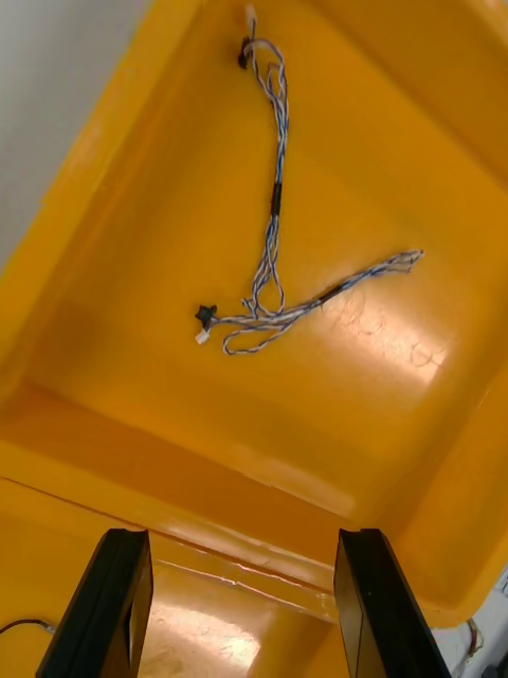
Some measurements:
* **pixel (x=191, y=282) distance to camera (meters):** 0.248
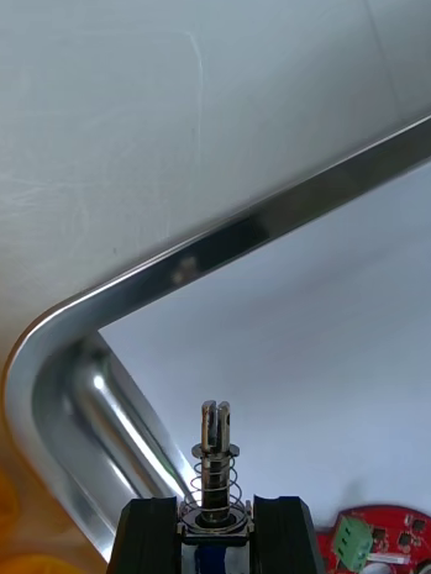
* **the metal tray at (x=71, y=358) distance to camera (meters):** 0.161
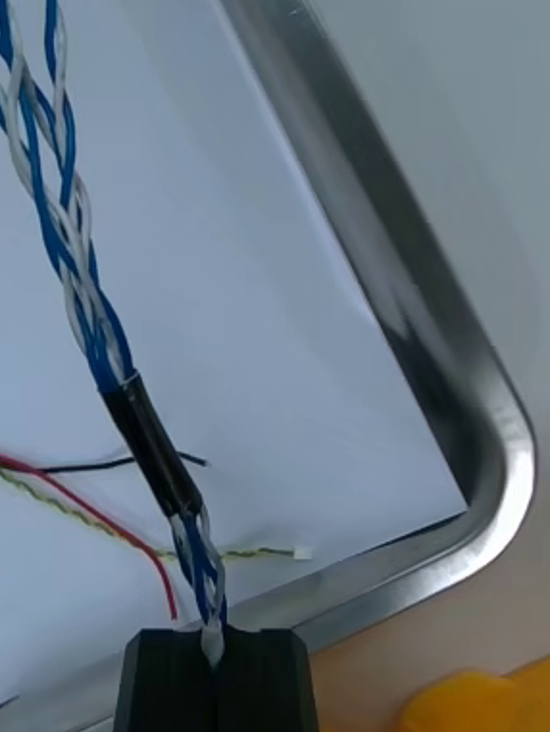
* **the white-lined metal tray at (x=350, y=189) distance to camera (meters):** 0.235
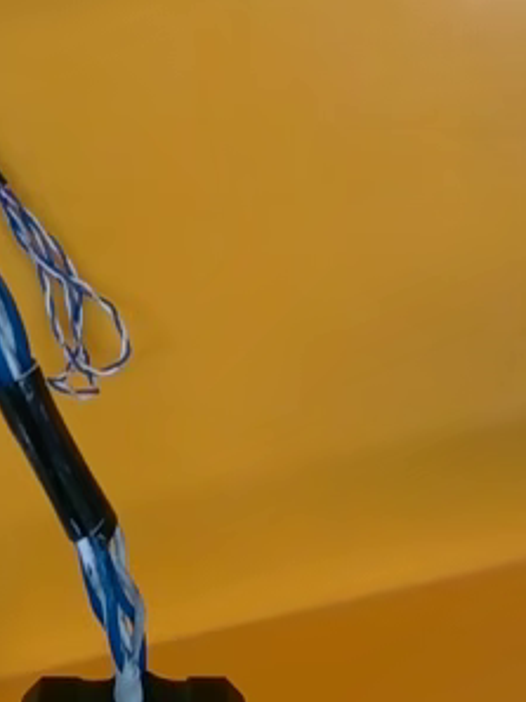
* **pixel (x=147, y=159) distance to camera (meters):** 0.256
